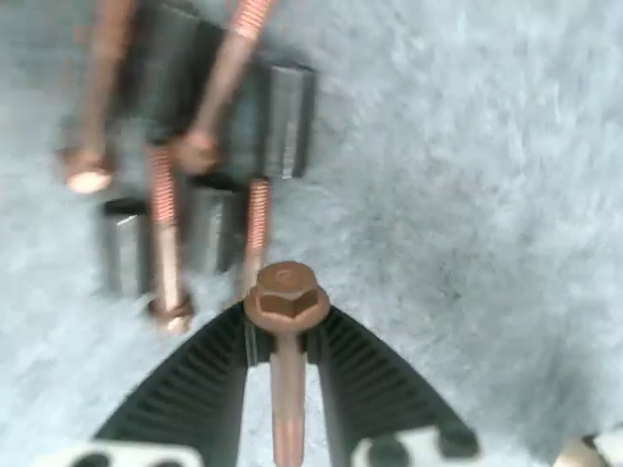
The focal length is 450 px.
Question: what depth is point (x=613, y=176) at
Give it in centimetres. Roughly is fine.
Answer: about 17 centimetres

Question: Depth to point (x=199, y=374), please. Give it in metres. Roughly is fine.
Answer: about 0.10 metres

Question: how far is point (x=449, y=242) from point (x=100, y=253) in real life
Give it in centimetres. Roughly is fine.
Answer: about 13 centimetres

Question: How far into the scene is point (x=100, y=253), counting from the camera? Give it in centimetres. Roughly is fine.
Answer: about 16 centimetres

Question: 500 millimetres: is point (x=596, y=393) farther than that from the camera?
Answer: nope

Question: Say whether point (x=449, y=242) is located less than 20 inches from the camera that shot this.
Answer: yep

